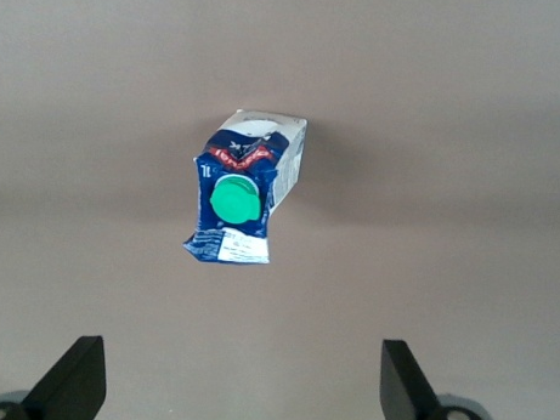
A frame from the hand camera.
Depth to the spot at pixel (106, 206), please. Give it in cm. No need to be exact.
56
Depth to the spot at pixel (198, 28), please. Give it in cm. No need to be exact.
47
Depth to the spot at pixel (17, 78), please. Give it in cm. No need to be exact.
52
